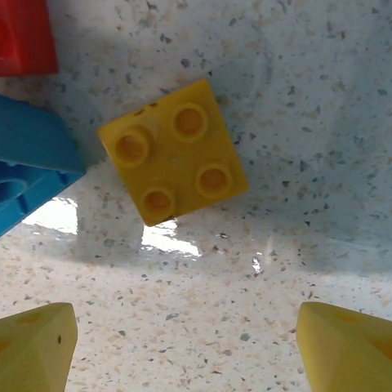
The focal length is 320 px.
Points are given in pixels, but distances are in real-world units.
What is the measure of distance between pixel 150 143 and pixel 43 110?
0.035m

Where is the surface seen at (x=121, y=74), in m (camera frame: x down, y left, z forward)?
(-0.033, 0.020, 0.086)

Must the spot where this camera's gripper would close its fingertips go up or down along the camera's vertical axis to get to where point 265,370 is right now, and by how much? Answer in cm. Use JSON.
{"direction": "down", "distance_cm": 3.4}

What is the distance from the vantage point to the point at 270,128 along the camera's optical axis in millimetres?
92

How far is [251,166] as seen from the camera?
0.314 feet

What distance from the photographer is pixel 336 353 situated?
0.072m

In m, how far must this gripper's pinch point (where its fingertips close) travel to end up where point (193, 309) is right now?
0.024

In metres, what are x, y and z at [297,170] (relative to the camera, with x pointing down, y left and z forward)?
(-0.008, -0.030, 0.096)

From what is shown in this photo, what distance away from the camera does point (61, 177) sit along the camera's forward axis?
8.8 centimetres

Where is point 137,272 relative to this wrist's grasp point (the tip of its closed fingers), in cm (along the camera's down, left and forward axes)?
(-0.9, 1.8, 1.8)

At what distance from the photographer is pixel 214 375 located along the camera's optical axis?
0.129m

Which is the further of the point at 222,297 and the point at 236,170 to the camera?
the point at 222,297

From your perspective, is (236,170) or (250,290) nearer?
(236,170)

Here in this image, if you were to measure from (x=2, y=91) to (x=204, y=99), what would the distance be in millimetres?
58

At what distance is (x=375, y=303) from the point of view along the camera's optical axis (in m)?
0.113

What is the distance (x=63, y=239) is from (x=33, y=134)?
1.66 inches

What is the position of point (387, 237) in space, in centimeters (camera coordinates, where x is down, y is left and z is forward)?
(1.3, -6.1, 10.4)

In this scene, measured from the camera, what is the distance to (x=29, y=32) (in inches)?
2.86

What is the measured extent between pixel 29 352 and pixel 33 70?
0.213 ft

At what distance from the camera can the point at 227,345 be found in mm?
122

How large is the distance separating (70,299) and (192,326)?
0.152 feet

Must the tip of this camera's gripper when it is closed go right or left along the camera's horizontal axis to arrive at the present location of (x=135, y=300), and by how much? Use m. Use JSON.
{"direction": "left", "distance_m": 0.019}

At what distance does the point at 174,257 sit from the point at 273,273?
3.4cm

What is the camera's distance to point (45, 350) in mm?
73
